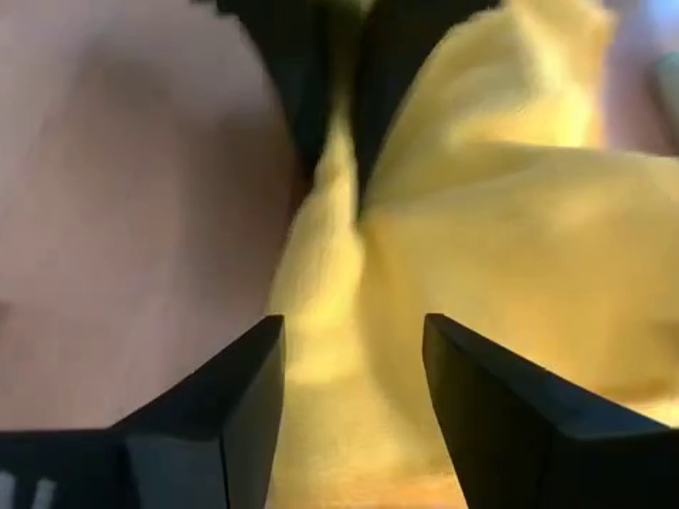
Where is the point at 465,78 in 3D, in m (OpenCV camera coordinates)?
(0.043, -0.060, 0.158)

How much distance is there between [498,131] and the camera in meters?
0.156

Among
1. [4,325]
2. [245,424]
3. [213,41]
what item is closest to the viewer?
[245,424]

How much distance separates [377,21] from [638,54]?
0.658 feet

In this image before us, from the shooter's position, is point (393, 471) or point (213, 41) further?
point (213, 41)

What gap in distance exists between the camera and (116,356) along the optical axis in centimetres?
12.5

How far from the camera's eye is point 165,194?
0.479 ft

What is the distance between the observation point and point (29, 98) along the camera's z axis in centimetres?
14.4

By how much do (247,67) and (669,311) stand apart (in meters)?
0.177

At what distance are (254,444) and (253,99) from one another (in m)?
0.132

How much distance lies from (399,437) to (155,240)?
0.095 metres

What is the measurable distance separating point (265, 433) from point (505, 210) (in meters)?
0.110

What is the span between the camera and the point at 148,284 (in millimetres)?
134

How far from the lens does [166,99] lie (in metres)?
0.159

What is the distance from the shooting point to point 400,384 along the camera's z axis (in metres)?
0.143

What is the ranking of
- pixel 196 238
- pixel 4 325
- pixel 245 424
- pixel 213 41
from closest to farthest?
1. pixel 245 424
2. pixel 4 325
3. pixel 196 238
4. pixel 213 41

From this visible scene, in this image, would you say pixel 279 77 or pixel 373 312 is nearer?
pixel 279 77

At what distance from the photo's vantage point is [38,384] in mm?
116

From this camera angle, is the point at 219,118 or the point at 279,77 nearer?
the point at 279,77

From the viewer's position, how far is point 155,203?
0.144 meters

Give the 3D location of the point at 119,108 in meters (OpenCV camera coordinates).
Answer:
(-0.075, -0.050, 0.152)

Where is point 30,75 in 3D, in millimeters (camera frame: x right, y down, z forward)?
(-103, -60, 147)

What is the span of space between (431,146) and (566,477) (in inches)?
4.59
